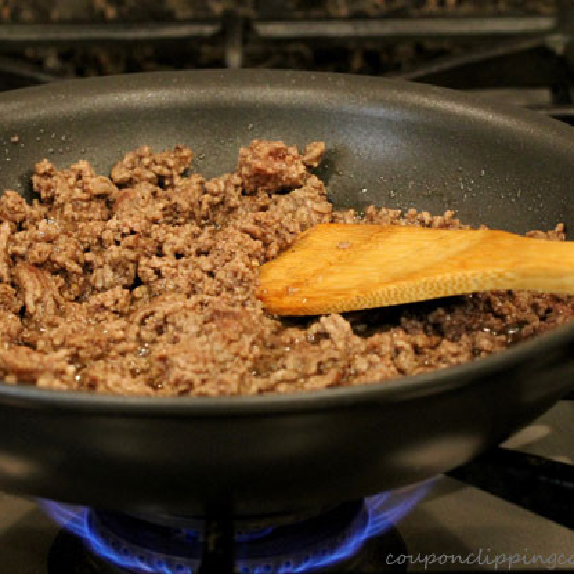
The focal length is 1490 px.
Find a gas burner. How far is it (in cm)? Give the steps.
Location: (251, 540)
Opposite edges: (51, 548), (397, 531)
Span in the image = √((397 − 51)² + (548 − 531)²) = 346 px
Real span ≈ 10.3 cm
Depth = focal length × real span ÷ span in the image = 1490 × 10.3 ÷ 346 = 44.4 cm
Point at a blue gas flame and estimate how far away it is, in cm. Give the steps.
Location: (271, 565)
Opposite edges: (56, 520), (426, 493)
Span in the image = √((426 − 56)² + (520 − 493)²) = 371 px
Real span ≈ 11.0 cm
Depth = focal length × real span ÷ span in the image = 1490 × 11.0 ÷ 371 = 44.2 cm
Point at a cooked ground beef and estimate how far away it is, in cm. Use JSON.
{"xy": [166, 285], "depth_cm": 49.6}
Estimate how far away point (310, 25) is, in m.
0.644
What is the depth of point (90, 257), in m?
0.508
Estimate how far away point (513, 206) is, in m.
0.502
